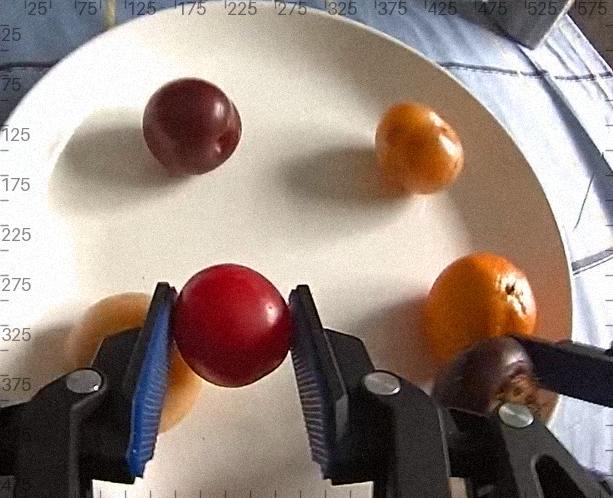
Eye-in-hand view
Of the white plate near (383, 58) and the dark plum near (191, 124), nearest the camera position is the dark plum.
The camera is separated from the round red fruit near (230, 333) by 10cm.
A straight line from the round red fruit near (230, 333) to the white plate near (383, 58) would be 19cm long.
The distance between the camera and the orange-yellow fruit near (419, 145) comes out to 19cm.
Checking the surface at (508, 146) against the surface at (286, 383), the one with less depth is the surface at (286, 383).
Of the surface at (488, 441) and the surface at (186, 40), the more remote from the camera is the surface at (186, 40).
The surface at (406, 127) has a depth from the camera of 19cm.
